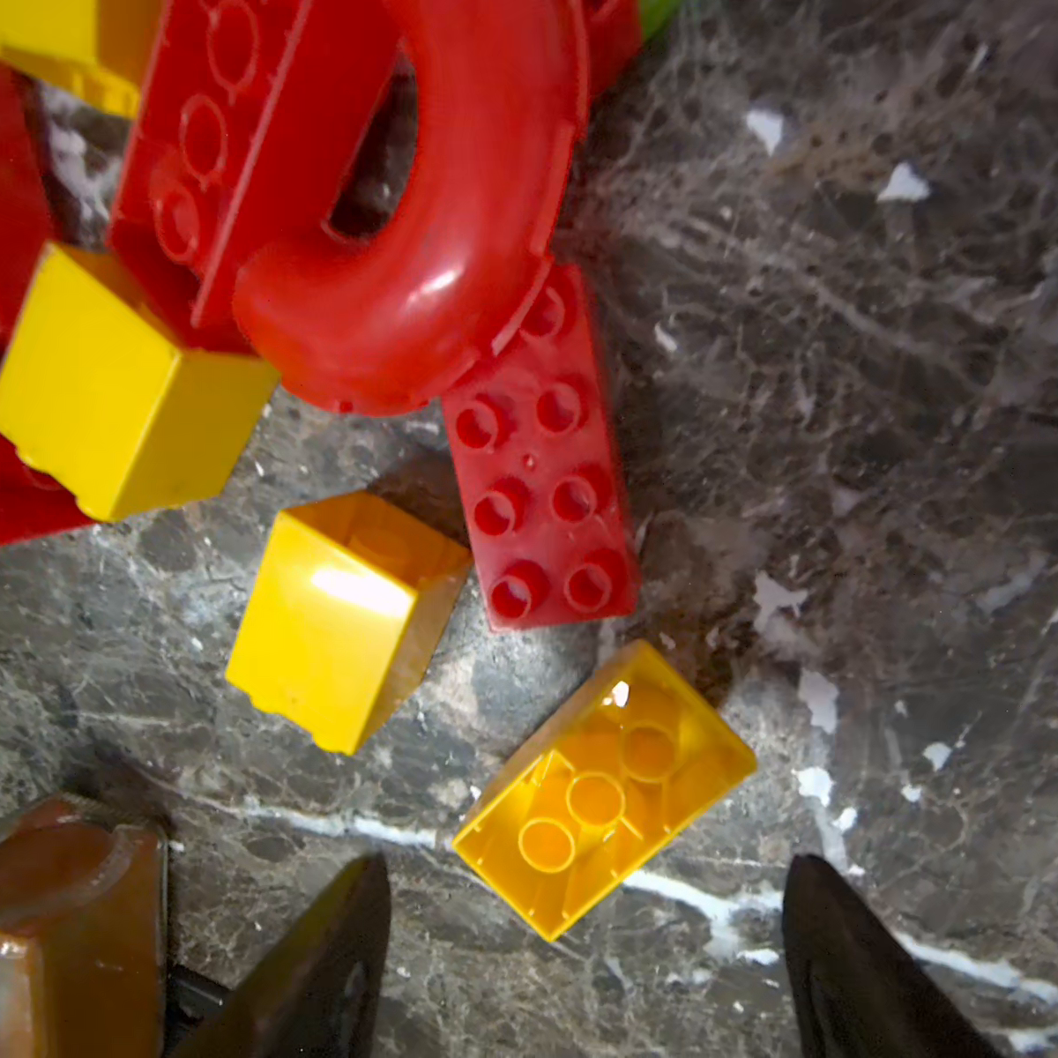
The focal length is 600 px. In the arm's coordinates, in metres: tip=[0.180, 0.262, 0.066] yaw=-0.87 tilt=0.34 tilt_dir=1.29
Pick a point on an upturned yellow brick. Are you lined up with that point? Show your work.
Upturned yellow brick: pixel (602, 792)
Where the gripper would land: (605, 773)
Offset right in the image ~ 0.000 m
Offset up in the image ~ -0.004 m
Image right, in the arm's axes = (cos(yaw), sin(yaw)) = (cos(-0.87), sin(-0.87)) = (0.645, -0.764)
Image up, in the arm's axes = (-sin(yaw), cos(yaw)) = (0.764, 0.645)
Move = offset right * image right + offset up * image up = 0.000 * (0.645, -0.764) + (-0.004) * (0.764, 0.645) = (-0.003, -0.003) m
New position = tip + move = (0.180, 0.262) + (-0.003, -0.003) = (0.177, 0.259) m
Length of the move = sqrt((-0.003)**2 + (-0.003)**2) = 0.004 m
Lined up (within 0.02 m)? 0.004 < 0.02, so yes
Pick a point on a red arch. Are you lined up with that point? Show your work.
Red arch: pixel (419, 230)
Where the gripper would land: (605, 773)
Offset right in the image ~ -0.029 m
Offset up in the image ~ 0.098 m
Image right, in the arm's axes = (cos(yaw), sin(yaw)) = (cos(-0.87), sin(-0.87)) = (0.645, -0.764)
Image up, in the arm's axes = (-sin(yaw), cos(yaw)) = (0.764, 0.645)
Move = offset right * image right + offset up * image up = -0.029 * (0.645, -0.764) + 0.098 * (0.764, 0.645) = (0.056, 0.085) m
New position = tip + move = (0.180, 0.262) + (0.056, 0.085) = (0.236, 0.347) m
Length of the move = sqrt(0.056**2 + 0.085**2) = 0.102 m
Lined up (within 0.02 m)? 0.102 >= 0.02, so no
